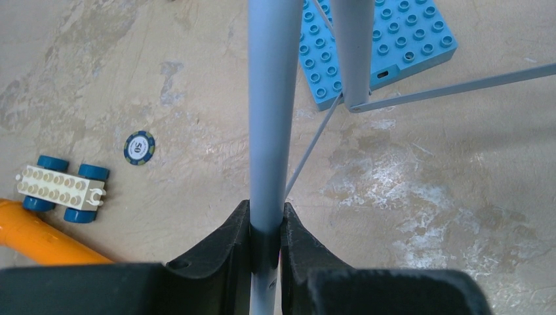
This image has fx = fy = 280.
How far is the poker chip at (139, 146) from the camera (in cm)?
31.2
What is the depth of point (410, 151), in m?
0.242
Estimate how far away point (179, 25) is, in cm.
33.7
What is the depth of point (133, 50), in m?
0.349
